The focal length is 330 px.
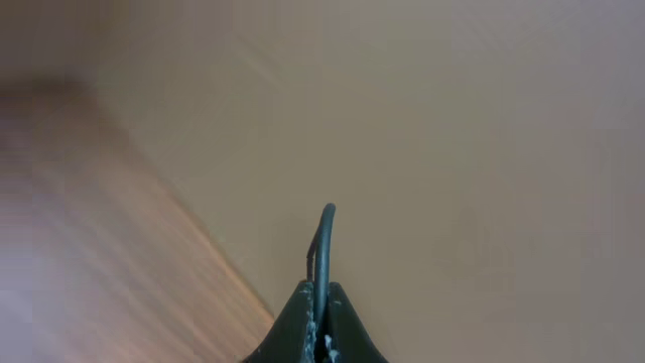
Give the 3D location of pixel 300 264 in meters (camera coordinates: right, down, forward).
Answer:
(-0.028, 0.102, 0.407)

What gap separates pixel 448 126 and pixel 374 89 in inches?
2.73

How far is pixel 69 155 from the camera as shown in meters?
0.400

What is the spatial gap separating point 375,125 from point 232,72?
6.27 inches

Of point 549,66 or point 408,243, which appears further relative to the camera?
point 408,243

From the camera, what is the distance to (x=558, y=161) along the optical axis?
242mm

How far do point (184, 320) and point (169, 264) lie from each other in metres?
0.071

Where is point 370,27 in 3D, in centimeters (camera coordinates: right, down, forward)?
(3.8, -12.4, 26.1)

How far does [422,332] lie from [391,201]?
164 millimetres

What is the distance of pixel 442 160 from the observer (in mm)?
279

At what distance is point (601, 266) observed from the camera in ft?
0.844

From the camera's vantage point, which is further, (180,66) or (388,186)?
(180,66)

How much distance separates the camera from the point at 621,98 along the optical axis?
0.211 meters

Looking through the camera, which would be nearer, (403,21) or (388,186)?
(403,21)

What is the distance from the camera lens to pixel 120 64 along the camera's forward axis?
0.398 metres

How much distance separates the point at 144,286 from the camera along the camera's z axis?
38.1cm

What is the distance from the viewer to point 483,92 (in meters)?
0.245
